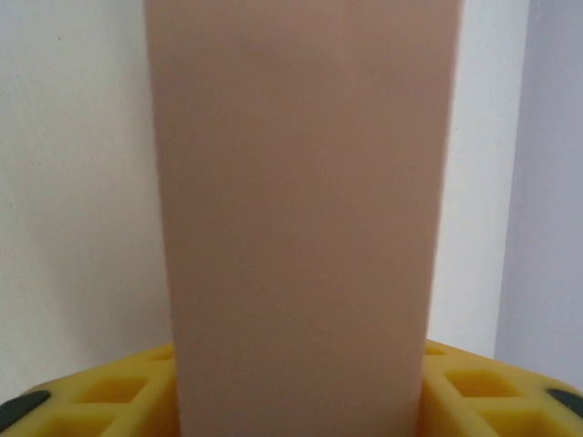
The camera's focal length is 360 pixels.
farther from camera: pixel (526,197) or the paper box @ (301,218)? pixel (526,197)
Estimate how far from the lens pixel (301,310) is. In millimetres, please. 58mm
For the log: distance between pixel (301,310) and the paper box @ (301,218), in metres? 0.015m
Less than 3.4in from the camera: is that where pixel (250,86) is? yes
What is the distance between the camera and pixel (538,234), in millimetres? 417mm
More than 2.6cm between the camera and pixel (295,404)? yes
